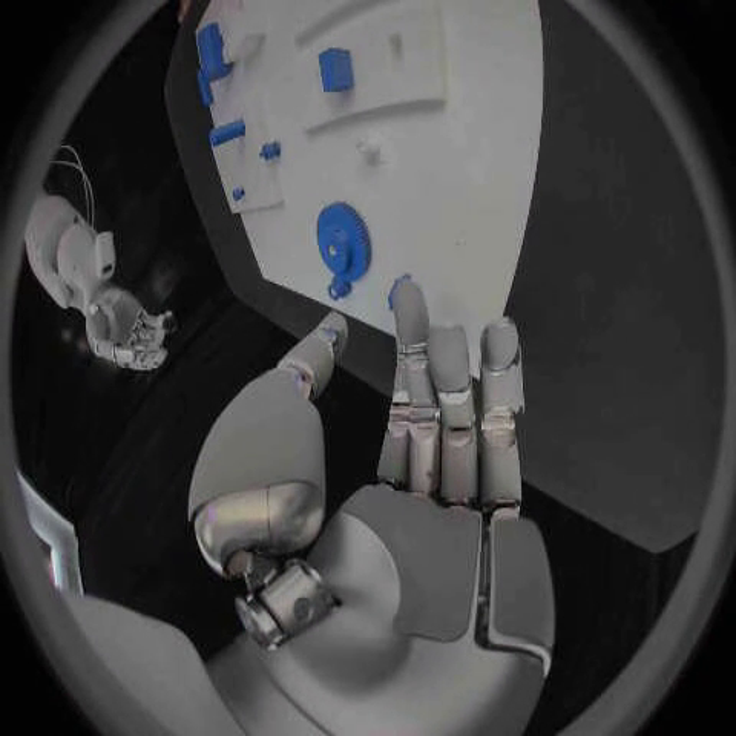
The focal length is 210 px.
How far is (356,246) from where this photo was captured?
171mm

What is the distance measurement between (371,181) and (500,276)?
0.365 ft

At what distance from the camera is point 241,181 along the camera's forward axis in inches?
8.00

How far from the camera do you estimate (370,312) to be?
237mm

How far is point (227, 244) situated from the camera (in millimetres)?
412

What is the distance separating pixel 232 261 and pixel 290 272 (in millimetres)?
311

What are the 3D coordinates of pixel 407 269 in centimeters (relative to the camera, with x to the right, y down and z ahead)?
(3.1, -6.9, 17.2)

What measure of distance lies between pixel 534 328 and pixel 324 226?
19.2 centimetres

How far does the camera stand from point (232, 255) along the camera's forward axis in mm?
428

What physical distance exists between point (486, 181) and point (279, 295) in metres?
0.38

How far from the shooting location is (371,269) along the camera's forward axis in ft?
0.64

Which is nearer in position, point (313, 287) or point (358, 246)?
point (358, 246)

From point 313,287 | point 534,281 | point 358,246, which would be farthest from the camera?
point 313,287

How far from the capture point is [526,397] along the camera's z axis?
0.17 meters

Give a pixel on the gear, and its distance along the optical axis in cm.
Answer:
[342, 236], 16.7 cm

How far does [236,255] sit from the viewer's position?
0.41 metres

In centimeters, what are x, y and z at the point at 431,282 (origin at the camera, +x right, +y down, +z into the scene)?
(5.0, -5.7, 16.6)

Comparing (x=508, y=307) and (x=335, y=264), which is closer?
(x=508, y=307)
